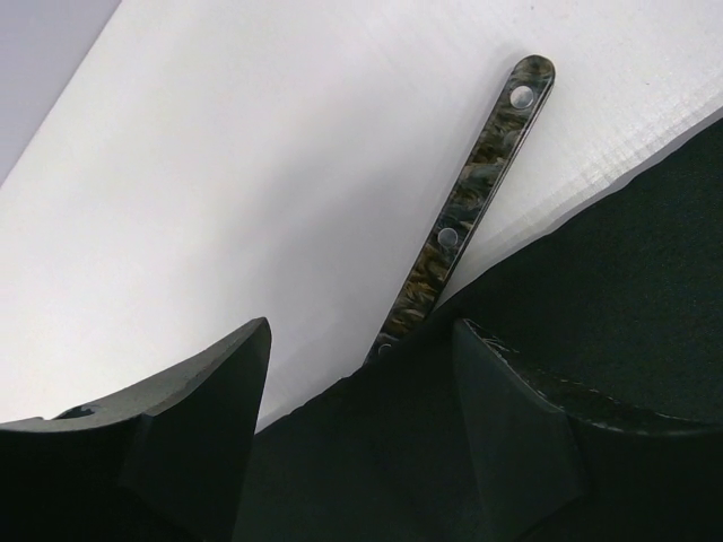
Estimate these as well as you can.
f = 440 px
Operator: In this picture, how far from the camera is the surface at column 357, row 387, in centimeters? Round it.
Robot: roughly 16 cm
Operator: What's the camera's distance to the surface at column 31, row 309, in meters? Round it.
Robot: roughly 0.23 m
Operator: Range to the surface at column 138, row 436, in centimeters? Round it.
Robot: roughly 7 cm
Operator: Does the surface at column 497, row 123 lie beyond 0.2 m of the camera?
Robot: no
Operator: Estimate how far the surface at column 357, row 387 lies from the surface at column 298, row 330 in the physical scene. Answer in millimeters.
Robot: roughly 32 mm
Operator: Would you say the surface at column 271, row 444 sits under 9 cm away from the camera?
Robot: no
